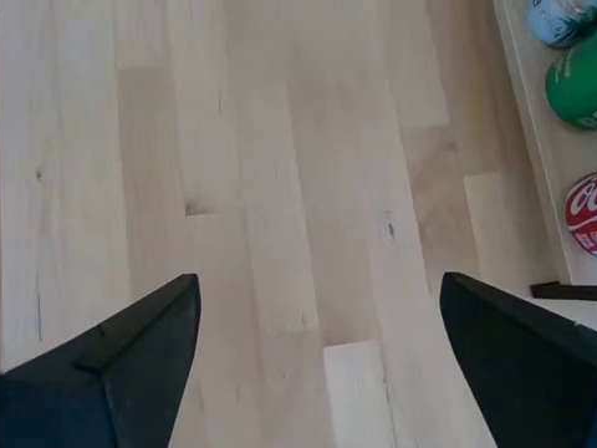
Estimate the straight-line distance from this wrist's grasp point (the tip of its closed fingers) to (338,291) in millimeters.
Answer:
221

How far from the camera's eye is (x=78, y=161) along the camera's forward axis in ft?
1.04

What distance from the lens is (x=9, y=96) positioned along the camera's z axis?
1.043ft

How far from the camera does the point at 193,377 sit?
302 mm

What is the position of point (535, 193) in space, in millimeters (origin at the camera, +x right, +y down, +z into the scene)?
(208, -27, 361)

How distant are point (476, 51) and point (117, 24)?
12.71 inches

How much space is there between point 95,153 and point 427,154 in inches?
10.96

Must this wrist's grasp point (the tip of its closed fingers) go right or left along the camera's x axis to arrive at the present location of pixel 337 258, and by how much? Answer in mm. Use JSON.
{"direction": "right", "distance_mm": 25}

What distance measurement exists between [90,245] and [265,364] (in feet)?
0.54

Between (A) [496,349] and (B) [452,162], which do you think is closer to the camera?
(A) [496,349]

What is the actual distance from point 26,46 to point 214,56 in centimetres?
15.6

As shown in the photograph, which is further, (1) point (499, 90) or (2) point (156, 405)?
(1) point (499, 90)

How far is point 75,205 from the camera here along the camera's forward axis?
311mm

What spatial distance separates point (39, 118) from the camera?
0.32 meters

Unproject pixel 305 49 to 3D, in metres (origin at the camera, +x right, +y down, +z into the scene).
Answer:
(0.006, -0.154, 0.356)

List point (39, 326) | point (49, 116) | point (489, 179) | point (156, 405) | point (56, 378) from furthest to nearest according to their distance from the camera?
1. point (489, 179)
2. point (49, 116)
3. point (39, 326)
4. point (156, 405)
5. point (56, 378)

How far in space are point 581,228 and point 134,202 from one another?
33.1 centimetres

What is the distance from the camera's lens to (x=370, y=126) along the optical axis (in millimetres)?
352

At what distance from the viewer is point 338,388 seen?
0.31 meters

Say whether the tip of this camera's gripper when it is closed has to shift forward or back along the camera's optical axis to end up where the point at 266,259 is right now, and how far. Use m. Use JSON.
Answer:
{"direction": "forward", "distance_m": 0.213}

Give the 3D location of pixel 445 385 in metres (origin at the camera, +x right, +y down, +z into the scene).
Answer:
(0.117, 0.128, 0.325)

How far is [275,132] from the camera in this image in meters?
0.34

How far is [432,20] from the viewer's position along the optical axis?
377 mm

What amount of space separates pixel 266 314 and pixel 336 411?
0.09 meters

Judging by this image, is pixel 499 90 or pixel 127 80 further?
pixel 499 90

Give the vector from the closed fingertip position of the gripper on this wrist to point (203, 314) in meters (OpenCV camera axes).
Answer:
(-0.080, 0.051, 0.201)

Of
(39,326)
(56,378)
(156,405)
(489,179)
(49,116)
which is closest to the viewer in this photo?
(56,378)
